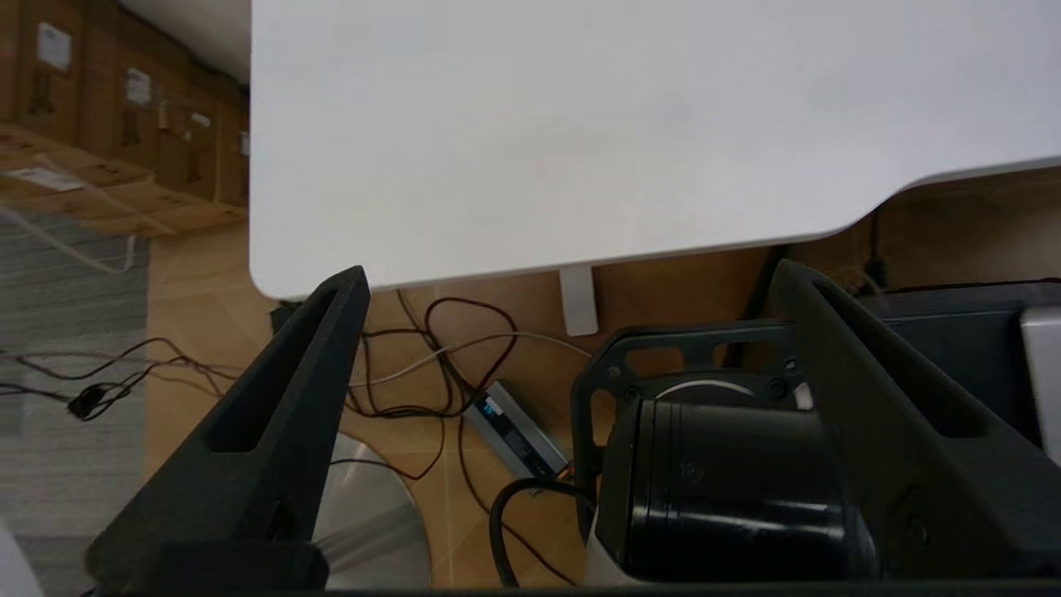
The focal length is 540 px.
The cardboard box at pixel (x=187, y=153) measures 10.7 cm across.
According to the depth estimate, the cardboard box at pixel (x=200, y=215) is 127.2 cm from the camera.
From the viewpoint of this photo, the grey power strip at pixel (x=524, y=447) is 105.0 cm away.
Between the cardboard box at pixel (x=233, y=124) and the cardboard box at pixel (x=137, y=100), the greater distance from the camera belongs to the cardboard box at pixel (x=233, y=124).
